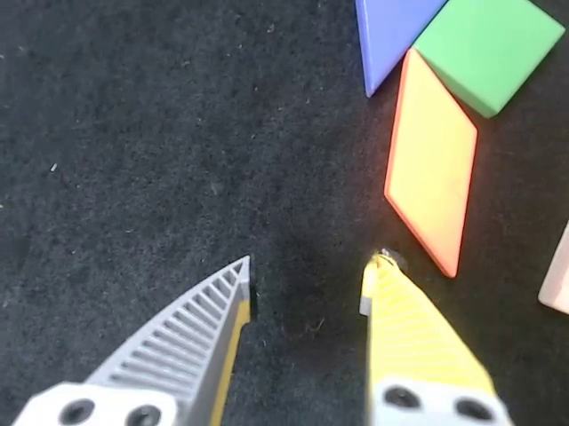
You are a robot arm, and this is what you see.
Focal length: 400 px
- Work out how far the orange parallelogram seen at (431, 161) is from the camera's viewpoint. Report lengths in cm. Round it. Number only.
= 13
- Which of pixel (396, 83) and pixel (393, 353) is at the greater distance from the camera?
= pixel (396, 83)
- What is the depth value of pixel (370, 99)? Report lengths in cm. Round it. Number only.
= 14
